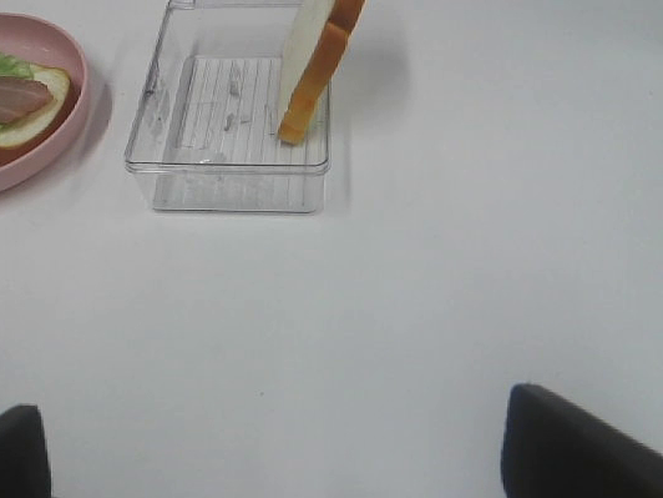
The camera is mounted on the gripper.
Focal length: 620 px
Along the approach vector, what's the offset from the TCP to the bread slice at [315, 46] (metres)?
0.313 metres
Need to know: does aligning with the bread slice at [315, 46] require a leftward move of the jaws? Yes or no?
no
